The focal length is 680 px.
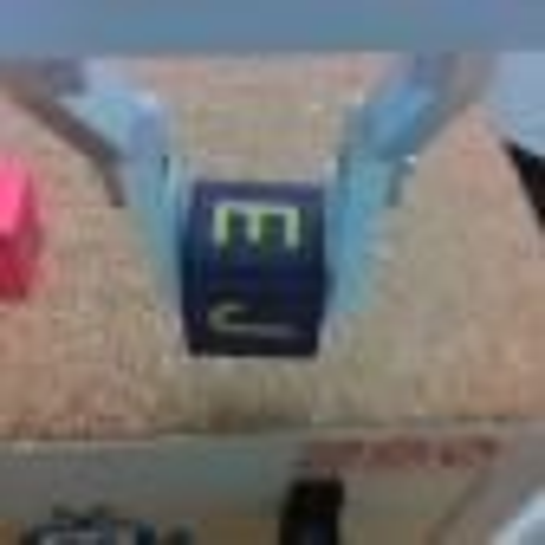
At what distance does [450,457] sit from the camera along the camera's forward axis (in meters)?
0.267

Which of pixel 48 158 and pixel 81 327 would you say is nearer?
pixel 81 327

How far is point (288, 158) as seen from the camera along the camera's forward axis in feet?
1.092

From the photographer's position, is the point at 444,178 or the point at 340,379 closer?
the point at 340,379

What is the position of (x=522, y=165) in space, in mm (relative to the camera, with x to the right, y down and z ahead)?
(258, -115, 728)

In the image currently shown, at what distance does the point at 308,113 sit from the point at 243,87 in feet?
0.127

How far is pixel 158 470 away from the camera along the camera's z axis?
25.2cm

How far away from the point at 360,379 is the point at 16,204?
139 millimetres

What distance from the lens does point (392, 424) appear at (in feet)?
0.807

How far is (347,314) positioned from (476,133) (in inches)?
6.01

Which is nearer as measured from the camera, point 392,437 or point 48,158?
point 392,437

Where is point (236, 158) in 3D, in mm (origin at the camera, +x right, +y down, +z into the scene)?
(-20, -55, 328)

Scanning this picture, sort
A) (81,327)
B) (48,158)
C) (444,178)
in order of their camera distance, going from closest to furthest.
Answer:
(81,327), (48,158), (444,178)

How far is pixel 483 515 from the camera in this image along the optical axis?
32.0cm

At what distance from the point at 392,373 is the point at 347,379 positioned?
0.018 meters

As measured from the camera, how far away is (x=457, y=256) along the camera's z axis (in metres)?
0.303

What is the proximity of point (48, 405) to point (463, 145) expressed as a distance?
0.793 ft

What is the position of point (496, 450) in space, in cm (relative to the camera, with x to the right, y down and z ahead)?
(8.4, 6.9, 26.6)

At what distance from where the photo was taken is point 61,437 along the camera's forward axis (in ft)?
0.746

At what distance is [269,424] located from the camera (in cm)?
23.9

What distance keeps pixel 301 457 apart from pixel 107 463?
0.070 metres

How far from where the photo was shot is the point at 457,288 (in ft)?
0.952

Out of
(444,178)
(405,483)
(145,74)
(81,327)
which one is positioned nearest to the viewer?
(81,327)
